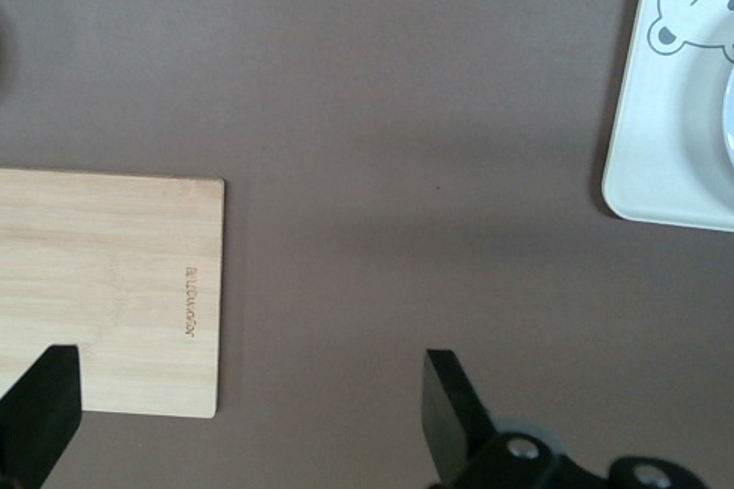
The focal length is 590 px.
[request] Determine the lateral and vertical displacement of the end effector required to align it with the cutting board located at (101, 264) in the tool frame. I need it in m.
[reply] left: 0.169 and down: 0.069
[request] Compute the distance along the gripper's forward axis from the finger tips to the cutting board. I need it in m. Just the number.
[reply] 0.384
